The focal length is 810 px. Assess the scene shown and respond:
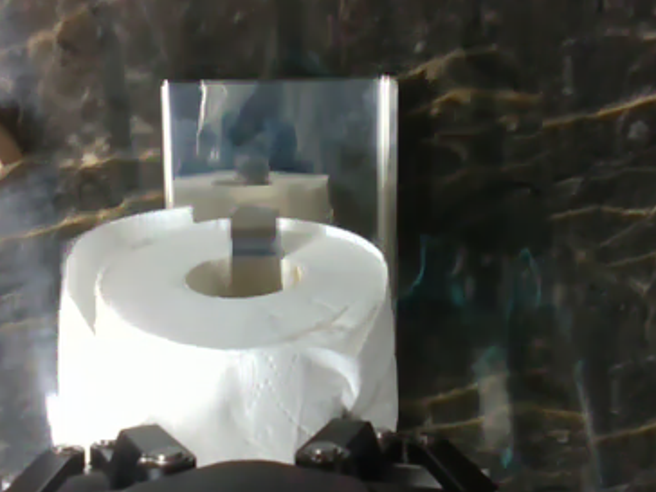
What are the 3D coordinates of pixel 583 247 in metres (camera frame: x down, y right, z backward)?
(0.000, 0.114, -0.379)

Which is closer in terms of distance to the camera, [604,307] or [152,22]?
[152,22]

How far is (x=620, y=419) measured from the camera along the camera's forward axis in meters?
0.40

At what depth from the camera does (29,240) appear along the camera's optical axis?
366 mm

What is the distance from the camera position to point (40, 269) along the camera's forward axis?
0.37 m

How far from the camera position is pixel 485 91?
360mm

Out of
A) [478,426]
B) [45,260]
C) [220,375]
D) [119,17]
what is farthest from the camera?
[478,426]

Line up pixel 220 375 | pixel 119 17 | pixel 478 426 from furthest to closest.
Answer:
1. pixel 478 426
2. pixel 119 17
3. pixel 220 375

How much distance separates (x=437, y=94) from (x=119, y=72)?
0.458ft

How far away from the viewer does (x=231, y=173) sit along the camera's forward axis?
1.096 feet

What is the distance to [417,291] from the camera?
38.1 cm

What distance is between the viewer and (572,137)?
367 mm

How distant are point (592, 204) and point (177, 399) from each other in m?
0.26

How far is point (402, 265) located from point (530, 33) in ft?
0.38

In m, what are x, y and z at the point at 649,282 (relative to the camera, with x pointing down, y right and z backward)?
(0.016, 0.145, -0.385)

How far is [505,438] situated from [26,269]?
23.9 cm

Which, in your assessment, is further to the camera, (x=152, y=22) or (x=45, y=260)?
(x=45, y=260)

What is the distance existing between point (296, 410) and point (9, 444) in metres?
0.27

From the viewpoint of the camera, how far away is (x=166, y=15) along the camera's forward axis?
345 millimetres

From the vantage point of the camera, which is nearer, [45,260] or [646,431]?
[45,260]

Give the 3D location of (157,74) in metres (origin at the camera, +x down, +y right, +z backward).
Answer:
(-0.075, -0.075, -0.351)

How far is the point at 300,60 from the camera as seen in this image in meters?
0.35

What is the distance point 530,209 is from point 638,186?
0.156ft
